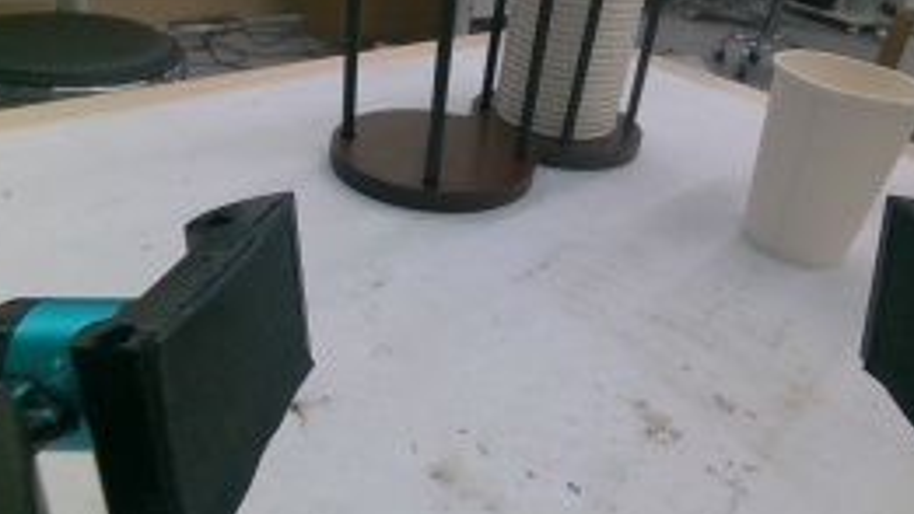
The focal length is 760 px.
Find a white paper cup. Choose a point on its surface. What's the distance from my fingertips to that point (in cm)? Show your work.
Where the fingertips would meet: at (587, 273), depth: about 11.2 cm
White paper cup: at (845, 106), depth: about 32.7 cm
Forward = object depth - fingertip depth = 32.7 - 11.2 = 21.5 cm
Right of the fingertips: about 13.2 cm
Down from the fingertips: about -5.9 cm
Distance = sqrt(forward^2 + right^2 + down^2) = sqrt(21.5^2 + 13.2^2 + (-5.9)^2) = 25.9 cm
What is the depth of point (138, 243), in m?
0.299
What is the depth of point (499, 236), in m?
0.350
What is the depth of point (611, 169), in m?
0.444
